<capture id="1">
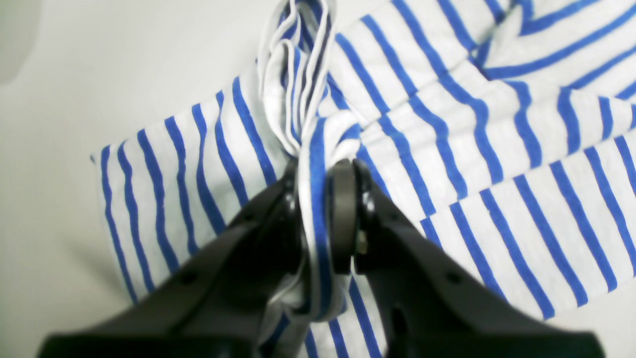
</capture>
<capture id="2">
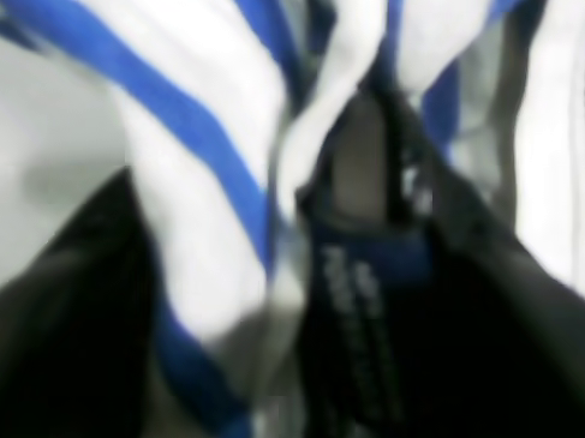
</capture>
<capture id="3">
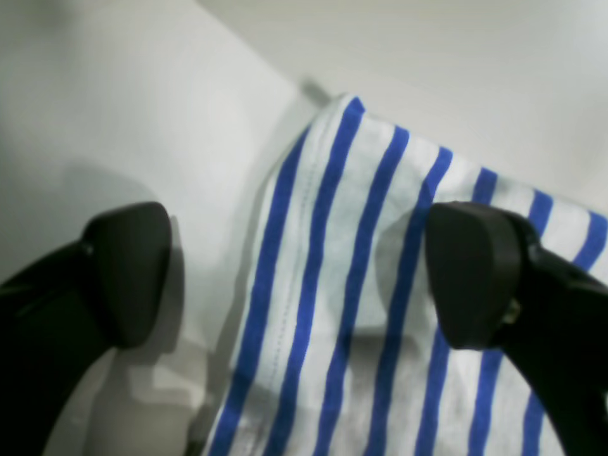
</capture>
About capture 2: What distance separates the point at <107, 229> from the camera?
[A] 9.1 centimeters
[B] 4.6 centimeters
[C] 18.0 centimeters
A
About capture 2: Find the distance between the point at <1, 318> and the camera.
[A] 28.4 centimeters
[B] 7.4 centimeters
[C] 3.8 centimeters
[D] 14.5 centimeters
B
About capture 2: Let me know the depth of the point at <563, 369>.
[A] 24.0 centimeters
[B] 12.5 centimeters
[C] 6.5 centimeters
C
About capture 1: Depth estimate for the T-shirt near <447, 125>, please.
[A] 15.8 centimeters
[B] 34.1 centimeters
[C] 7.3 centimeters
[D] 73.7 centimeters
A
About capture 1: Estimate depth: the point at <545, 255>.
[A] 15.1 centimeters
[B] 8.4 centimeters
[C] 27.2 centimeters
A
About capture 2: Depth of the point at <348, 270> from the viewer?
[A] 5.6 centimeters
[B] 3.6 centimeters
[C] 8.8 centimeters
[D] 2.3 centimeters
C
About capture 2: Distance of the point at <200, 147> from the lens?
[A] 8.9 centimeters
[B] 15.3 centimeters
A
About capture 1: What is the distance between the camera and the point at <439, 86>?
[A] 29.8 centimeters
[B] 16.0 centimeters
B
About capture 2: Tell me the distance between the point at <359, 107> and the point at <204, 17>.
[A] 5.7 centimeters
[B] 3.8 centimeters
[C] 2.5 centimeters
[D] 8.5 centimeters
C
